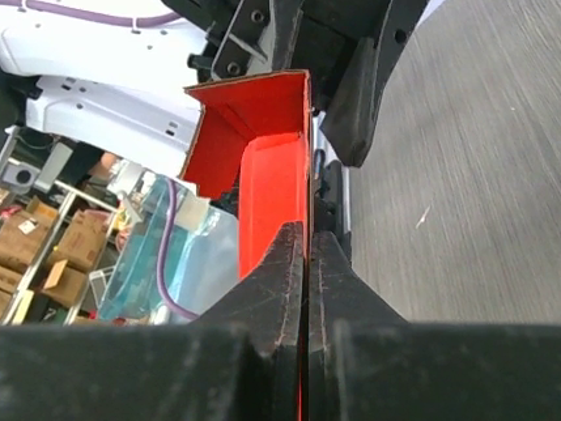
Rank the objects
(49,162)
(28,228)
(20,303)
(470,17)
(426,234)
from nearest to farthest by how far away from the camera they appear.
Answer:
(426,234)
(470,17)
(49,162)
(20,303)
(28,228)

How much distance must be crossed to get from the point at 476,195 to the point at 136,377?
0.428 meters

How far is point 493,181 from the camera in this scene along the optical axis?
414mm

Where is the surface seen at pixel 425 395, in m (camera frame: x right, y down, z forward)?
(0.009, 0.011, 0.032)

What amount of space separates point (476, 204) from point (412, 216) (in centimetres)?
7.8

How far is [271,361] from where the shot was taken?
46 millimetres

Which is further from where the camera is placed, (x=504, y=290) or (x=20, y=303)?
(x=20, y=303)

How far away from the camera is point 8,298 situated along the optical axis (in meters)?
3.860

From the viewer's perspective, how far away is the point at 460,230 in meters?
0.422

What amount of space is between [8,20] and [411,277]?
1.285 ft

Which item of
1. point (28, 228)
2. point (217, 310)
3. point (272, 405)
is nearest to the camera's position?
point (272, 405)

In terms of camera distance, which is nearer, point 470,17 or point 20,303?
point 470,17

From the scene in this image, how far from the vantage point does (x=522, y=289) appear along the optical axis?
13.60 inches

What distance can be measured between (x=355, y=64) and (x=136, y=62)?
0.217 meters

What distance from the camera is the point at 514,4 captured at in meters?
0.500

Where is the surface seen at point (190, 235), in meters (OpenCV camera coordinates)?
(-0.178, 0.049, 1.042)

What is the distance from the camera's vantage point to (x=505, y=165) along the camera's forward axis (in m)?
0.410

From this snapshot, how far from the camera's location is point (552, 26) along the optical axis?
0.434 m

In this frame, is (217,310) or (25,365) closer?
(25,365)

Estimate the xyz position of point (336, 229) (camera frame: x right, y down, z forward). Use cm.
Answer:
(6.4, 2.1, 57.8)

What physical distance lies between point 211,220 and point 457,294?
655 millimetres

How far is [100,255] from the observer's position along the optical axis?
4.188m

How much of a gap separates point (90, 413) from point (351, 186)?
591mm
